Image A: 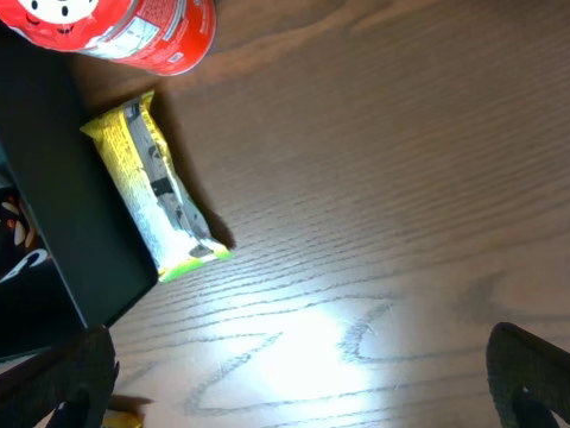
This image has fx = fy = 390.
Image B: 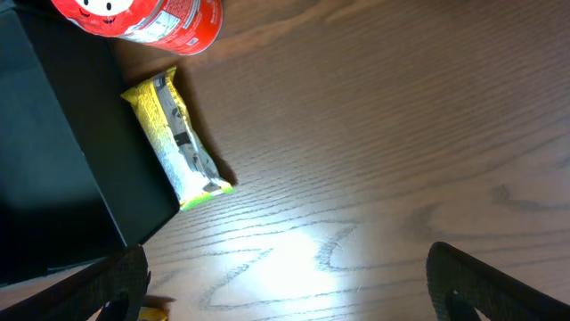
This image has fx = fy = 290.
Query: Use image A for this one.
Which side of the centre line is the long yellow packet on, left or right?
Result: left
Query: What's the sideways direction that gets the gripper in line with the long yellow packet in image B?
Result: left
